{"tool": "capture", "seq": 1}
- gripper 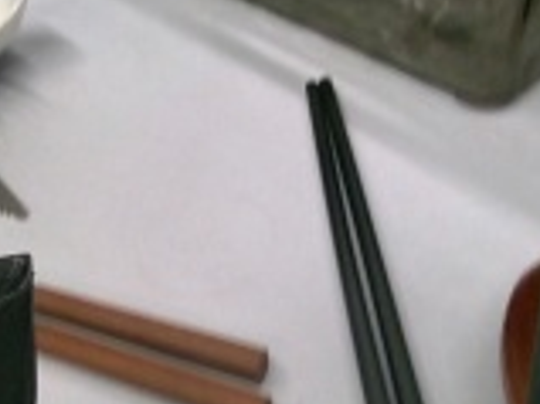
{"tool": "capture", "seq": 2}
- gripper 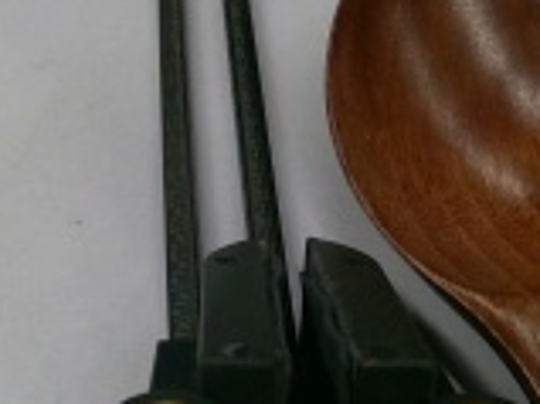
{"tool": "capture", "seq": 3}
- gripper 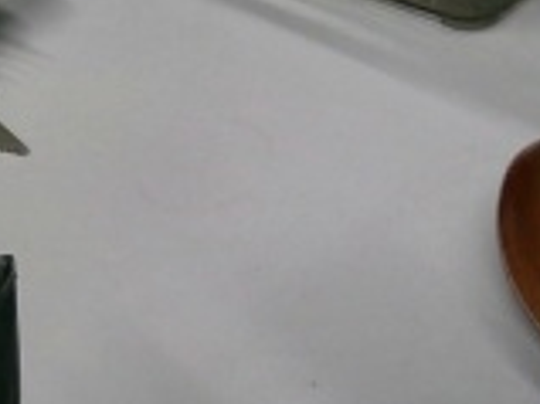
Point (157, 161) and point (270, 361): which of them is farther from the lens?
point (157, 161)

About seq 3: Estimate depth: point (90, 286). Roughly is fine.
7 inches

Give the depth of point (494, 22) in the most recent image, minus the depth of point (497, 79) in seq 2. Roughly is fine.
5 inches

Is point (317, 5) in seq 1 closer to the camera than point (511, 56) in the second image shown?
nope

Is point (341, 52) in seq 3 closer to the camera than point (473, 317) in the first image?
nope

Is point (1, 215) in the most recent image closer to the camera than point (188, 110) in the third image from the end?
yep

